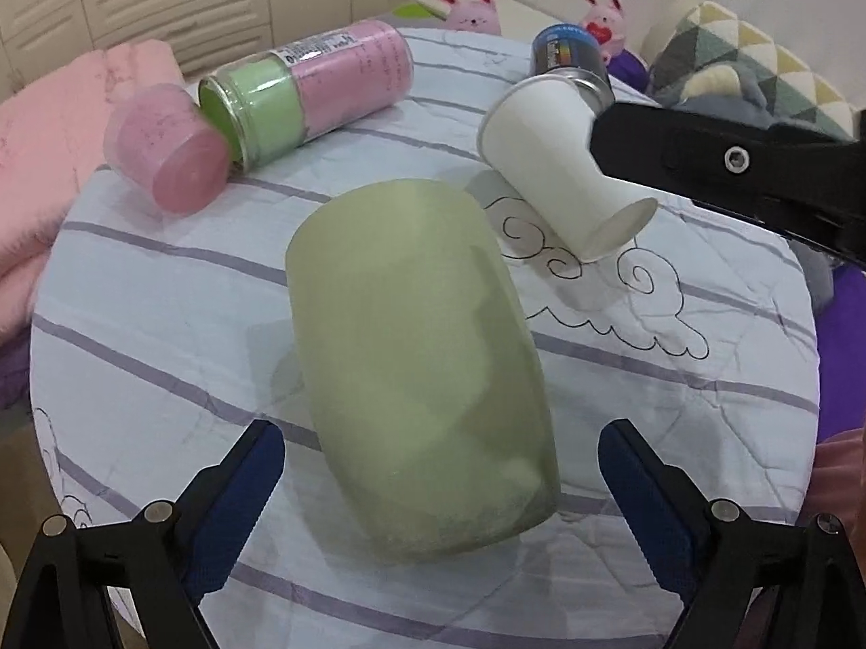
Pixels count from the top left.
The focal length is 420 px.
| nearest to cam (the light green cup at <415, 346>|the small pink jar) | the light green cup |
| estimated width of the light green cup at <415, 346> | 2.8 inches |
| distance from the light green cup at <415, 346> to the white paper cup at <536, 132> | 5.5 inches |
